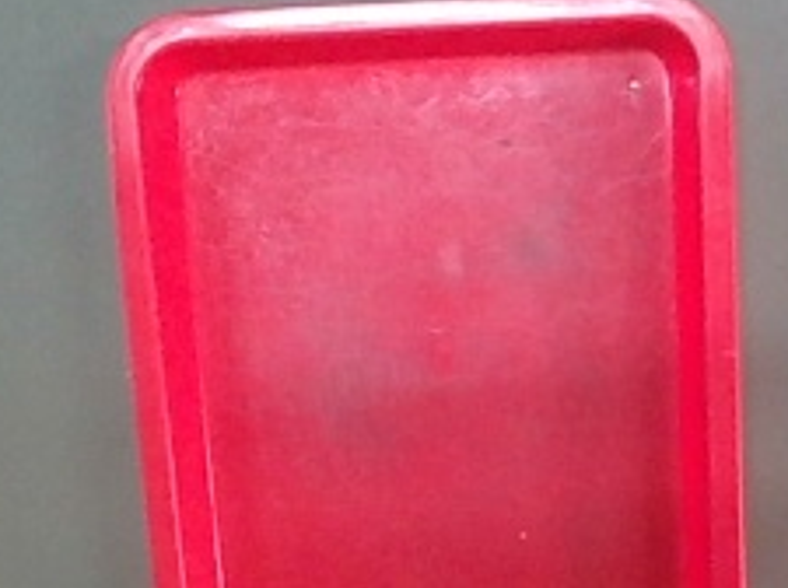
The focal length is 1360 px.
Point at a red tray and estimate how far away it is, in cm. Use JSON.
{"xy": [425, 229], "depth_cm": 60.6}
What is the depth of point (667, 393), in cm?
61.7
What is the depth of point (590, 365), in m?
0.616
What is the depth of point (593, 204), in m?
0.603
